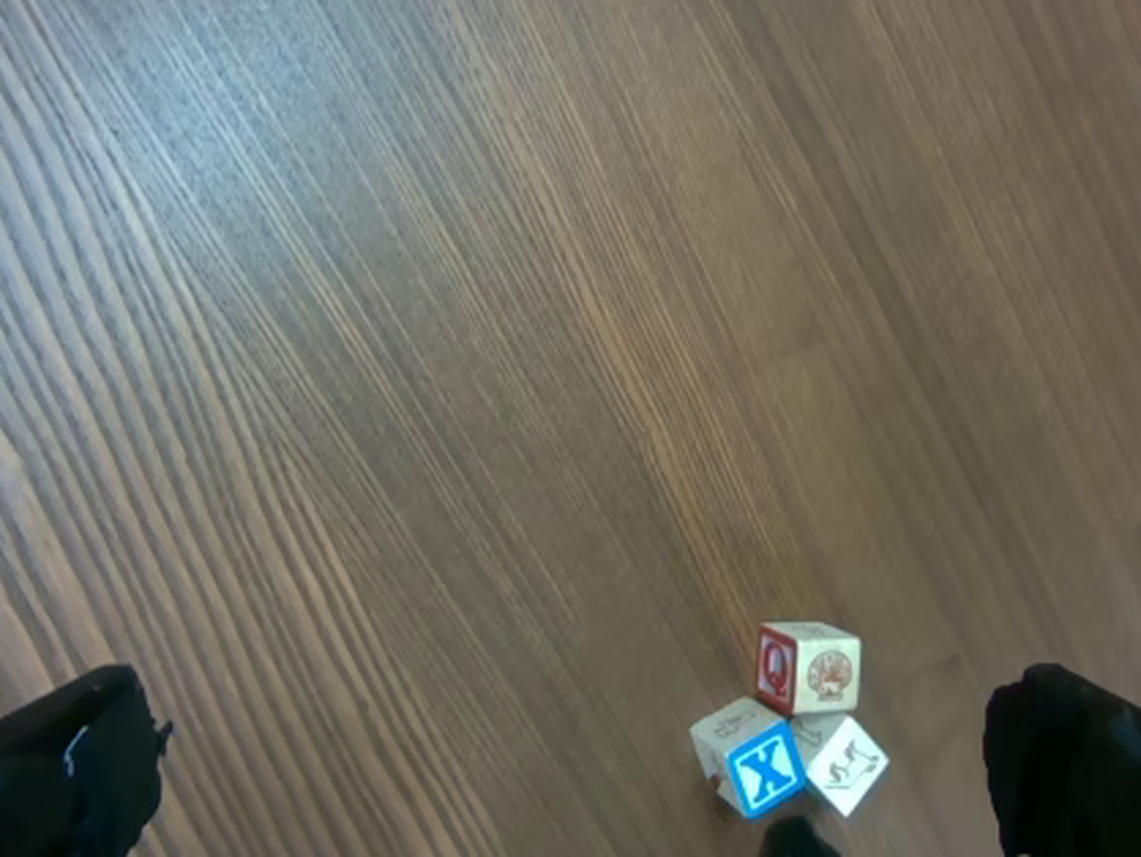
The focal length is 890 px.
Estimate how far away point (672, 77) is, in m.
0.365
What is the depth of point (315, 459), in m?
0.315
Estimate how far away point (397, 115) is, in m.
0.326
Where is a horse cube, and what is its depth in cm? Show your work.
Pixel: (812, 656)
Endpoints: (760, 668), (858, 668)
Size in the image = 858 − 760 = 98 px
Physical size ≈ 3.9 cm
Distance from the camera = focal length × physical size ÷ size in the image = 890 × 3.9 ÷ 98 = 35.4 cm
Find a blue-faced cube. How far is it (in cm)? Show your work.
Pixel: (743, 743)
Endpoints: (709, 780), (790, 735)
Size in the image = √((790 − 709)² + (780 − 735)²) = 93 px
Physical size ≈ 3.8 cm
Distance from the camera = focal length × physical size ÷ size in the image = 890 × 3.8 ÷ 93 = 36.4 cm
